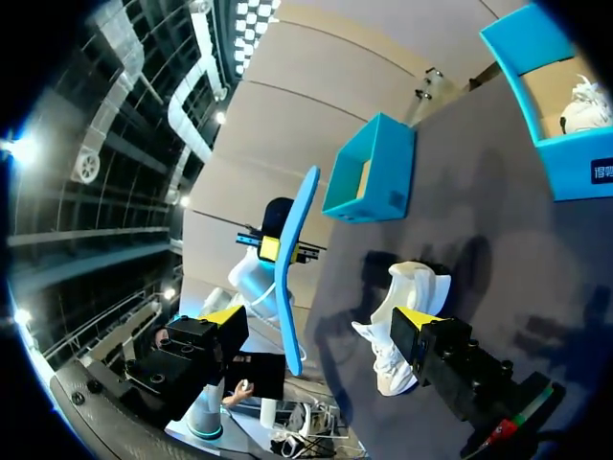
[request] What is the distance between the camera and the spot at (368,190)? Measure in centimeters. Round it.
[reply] 49 cm
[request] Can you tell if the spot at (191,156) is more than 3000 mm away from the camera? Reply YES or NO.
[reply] YES
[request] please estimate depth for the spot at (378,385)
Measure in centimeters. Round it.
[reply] 32 cm
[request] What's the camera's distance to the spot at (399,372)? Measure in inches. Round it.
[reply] 11 in
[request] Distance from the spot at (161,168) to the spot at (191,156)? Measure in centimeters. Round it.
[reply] 109 cm
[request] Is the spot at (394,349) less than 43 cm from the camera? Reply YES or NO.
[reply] YES
